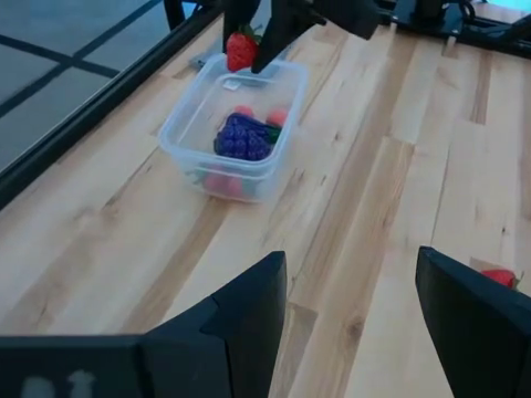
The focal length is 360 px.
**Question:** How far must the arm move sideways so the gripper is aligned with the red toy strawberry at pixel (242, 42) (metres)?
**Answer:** About 0.078 metres to the left, I think.

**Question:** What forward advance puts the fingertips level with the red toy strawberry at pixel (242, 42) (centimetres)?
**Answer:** About 25.9 centimetres.

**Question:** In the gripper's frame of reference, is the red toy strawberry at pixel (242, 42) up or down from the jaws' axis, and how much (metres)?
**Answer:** It's 0.082 metres up in the gripper's frame.

